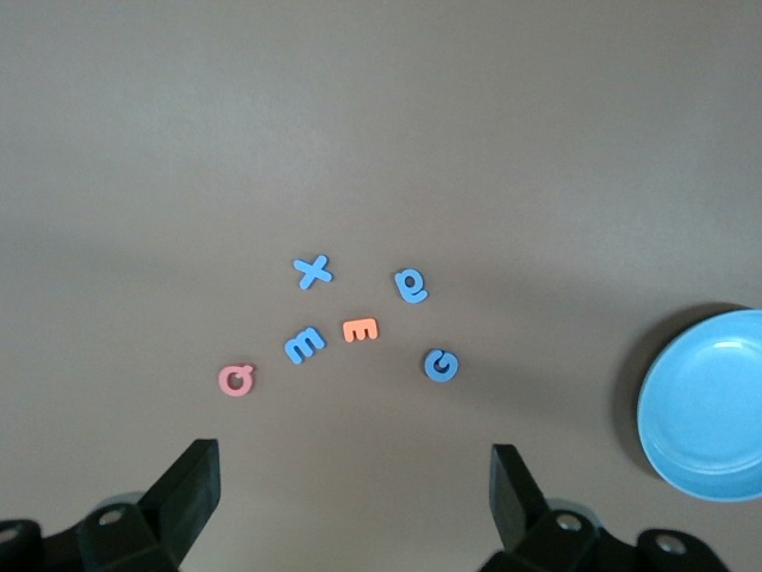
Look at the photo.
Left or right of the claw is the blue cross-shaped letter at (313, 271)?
left
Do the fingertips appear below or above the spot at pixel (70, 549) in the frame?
above
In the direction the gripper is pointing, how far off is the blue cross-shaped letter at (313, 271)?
282 mm
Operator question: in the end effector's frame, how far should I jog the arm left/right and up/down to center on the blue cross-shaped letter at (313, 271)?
58 mm to the left, 57 mm up
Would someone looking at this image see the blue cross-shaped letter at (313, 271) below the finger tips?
no
